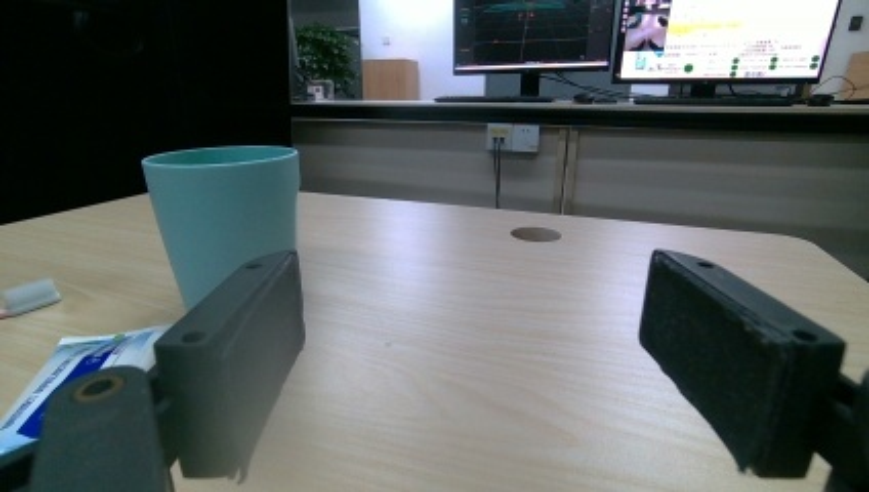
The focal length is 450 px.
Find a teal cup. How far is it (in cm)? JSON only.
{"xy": [222, 189], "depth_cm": 23.1}
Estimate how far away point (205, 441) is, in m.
0.07
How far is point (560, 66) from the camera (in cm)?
163.6
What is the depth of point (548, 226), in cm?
47.3
